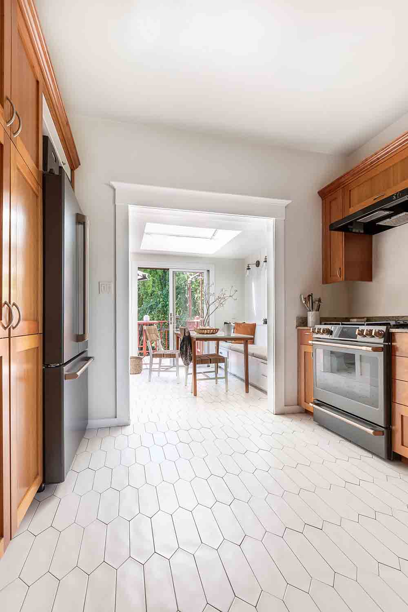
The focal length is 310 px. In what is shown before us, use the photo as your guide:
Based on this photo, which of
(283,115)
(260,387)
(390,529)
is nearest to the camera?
(390,529)

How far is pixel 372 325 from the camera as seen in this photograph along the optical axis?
221 cm

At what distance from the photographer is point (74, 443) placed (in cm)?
195

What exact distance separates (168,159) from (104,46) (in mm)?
938

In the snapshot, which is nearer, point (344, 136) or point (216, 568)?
point (216, 568)

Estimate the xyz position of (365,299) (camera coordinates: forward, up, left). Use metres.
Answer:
(3.05, 0.07, -1.59)

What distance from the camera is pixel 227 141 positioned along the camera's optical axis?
9.57 feet

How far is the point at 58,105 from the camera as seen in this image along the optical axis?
1.93 meters

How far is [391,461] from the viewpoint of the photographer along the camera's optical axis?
2025 millimetres

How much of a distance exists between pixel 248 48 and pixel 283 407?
9.36 ft

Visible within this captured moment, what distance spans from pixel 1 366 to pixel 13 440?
327mm

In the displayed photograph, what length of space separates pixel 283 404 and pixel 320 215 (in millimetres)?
1946

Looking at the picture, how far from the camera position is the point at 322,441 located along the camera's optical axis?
2.36m

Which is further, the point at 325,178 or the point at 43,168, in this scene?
the point at 325,178

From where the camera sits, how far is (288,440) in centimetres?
238

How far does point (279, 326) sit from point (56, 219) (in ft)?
7.07

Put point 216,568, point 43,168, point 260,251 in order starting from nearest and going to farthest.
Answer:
point 216,568
point 43,168
point 260,251

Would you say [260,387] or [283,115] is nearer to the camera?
[283,115]

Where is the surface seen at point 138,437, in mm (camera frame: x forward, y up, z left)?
(2428, -1032, 515)

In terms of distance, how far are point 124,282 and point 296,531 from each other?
6.84ft

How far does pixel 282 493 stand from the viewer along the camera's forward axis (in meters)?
1.66

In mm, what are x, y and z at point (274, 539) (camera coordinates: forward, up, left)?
(1316, -988, -298)

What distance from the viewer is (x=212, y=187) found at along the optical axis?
287 centimetres
